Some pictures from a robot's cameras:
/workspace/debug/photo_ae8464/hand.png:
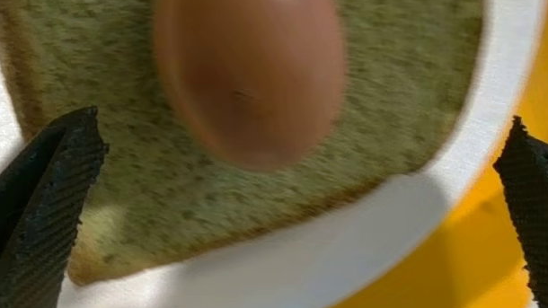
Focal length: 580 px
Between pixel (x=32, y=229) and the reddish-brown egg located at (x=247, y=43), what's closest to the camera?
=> pixel (x=32, y=229)
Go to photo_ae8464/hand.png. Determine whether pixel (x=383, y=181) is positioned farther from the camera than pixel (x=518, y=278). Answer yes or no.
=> no
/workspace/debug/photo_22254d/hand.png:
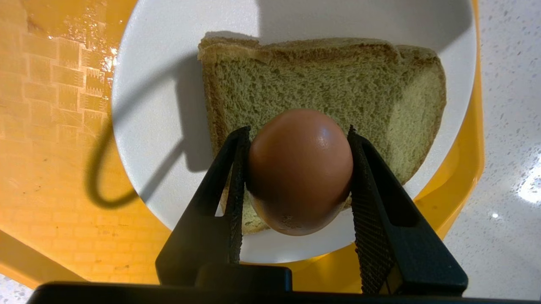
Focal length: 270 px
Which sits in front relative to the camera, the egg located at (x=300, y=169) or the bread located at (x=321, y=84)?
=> egg
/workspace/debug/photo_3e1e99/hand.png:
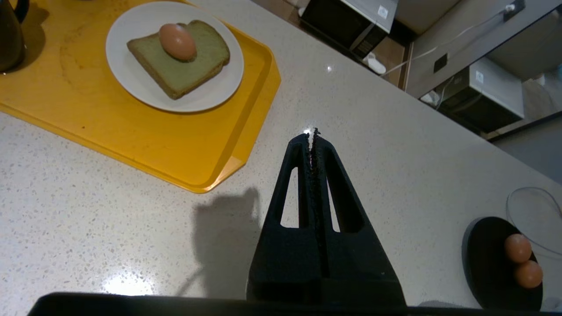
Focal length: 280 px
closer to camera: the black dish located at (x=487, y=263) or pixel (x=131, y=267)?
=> pixel (x=131, y=267)
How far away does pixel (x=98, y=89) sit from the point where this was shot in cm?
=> 40.1
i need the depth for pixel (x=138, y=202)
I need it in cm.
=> 37.3
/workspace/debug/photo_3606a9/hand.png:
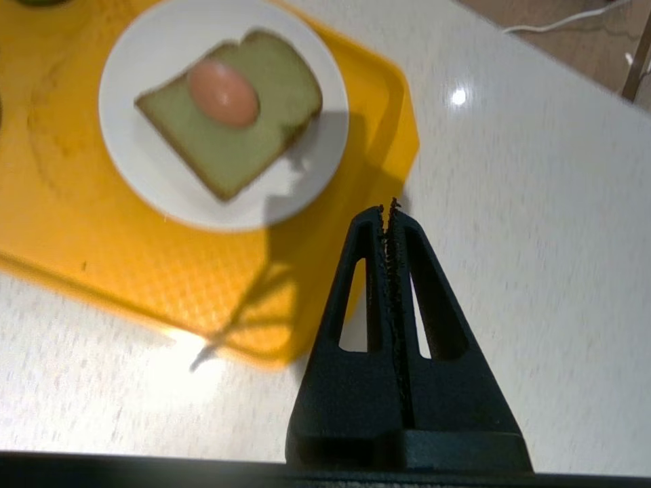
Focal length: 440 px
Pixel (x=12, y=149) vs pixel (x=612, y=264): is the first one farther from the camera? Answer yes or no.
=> no
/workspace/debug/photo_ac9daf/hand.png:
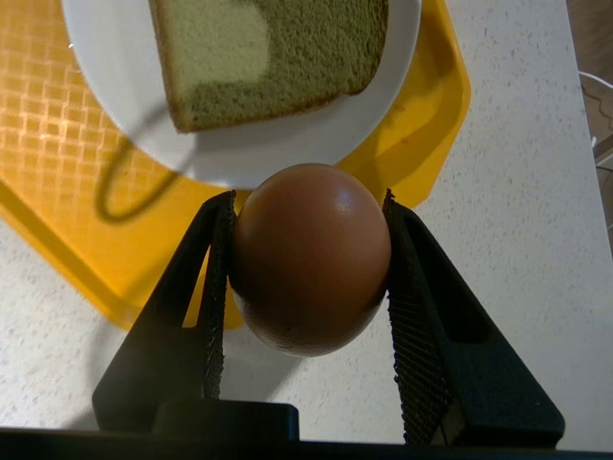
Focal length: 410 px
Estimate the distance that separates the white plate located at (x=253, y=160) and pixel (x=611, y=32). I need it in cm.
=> 163.5
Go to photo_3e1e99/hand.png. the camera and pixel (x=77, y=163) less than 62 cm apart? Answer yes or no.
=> yes
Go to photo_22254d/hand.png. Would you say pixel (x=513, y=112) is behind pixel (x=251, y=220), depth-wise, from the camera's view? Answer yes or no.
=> yes
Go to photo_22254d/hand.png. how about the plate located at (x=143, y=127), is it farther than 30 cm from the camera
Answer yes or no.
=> no
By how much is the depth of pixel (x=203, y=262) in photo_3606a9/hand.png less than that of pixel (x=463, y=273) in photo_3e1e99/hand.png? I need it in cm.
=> 14.8
